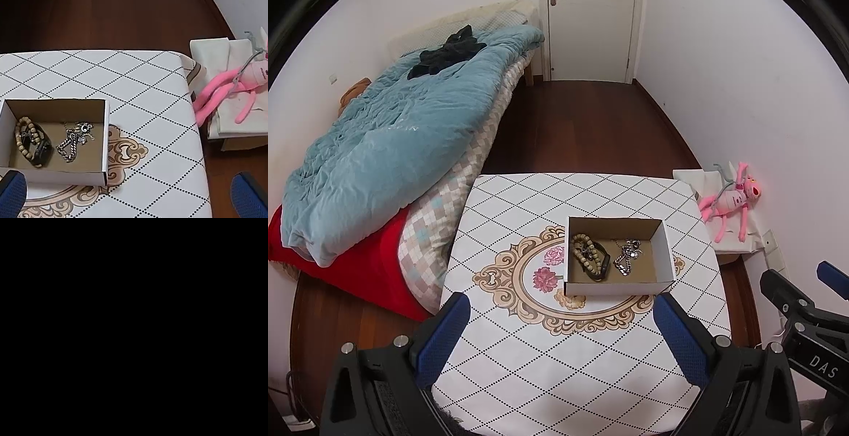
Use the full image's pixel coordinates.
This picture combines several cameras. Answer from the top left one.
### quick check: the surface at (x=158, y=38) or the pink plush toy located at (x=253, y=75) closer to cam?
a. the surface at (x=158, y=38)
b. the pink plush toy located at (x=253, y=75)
b

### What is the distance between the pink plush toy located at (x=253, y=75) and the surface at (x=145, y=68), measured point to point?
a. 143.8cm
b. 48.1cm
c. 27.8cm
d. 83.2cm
b

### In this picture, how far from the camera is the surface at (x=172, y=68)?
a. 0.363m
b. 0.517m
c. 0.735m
b

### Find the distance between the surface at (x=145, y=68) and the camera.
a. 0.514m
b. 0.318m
a

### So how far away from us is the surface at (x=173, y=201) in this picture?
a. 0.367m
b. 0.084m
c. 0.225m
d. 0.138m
a

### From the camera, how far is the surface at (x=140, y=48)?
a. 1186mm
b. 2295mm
a

